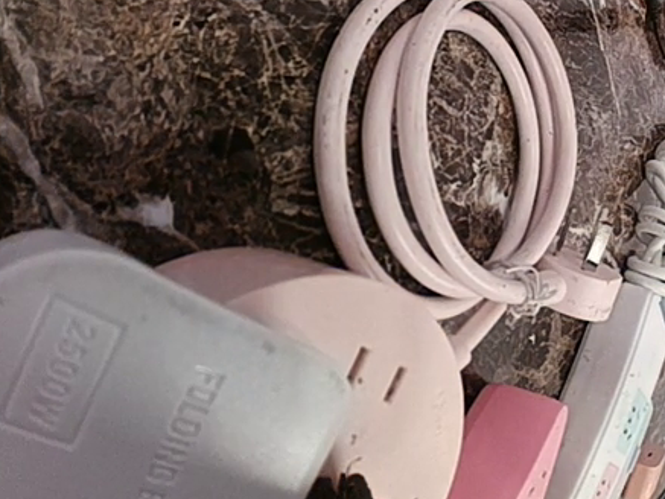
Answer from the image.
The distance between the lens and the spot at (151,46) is 8.9cm.
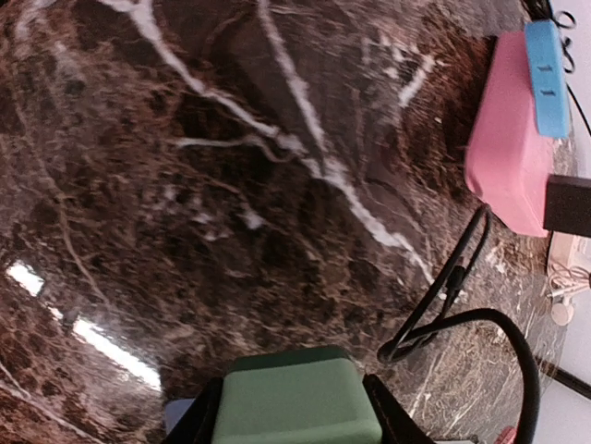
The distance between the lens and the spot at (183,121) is 10.2cm.
